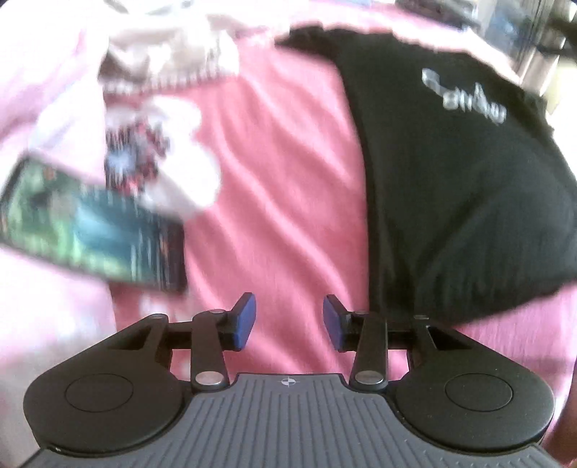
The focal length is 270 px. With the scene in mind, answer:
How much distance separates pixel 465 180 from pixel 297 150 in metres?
0.196

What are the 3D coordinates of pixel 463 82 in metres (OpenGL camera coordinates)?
(0.329, 0.292, -0.373)

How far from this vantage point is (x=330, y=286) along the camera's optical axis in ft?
0.695

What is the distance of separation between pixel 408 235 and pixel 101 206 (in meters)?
0.258

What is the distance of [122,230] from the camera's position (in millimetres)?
188

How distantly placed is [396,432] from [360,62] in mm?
459

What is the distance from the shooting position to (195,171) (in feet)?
0.868

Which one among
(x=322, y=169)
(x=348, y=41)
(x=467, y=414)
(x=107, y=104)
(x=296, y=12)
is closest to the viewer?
(x=467, y=414)

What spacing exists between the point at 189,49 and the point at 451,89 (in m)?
0.441

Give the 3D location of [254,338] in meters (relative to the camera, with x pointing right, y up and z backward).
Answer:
(-0.025, -0.075, -0.192)

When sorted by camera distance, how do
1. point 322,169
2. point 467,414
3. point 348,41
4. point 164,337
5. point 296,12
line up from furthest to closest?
point 296,12
point 348,41
point 322,169
point 164,337
point 467,414

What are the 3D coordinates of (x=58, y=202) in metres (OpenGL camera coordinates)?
(-0.166, 0.025, -0.144)

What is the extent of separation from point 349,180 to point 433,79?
31.4 centimetres

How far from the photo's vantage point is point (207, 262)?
22.2 centimetres

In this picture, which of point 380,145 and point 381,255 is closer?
point 381,255

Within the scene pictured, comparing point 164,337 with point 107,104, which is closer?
point 164,337

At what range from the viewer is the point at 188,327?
8.8 cm

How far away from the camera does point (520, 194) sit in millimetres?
257

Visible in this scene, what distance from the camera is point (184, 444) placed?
0.038 metres

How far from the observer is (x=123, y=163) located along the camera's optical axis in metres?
0.271

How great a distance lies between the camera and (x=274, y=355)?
0.614 ft

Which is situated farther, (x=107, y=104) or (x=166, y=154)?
(x=107, y=104)

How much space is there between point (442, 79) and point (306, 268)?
1.409 feet
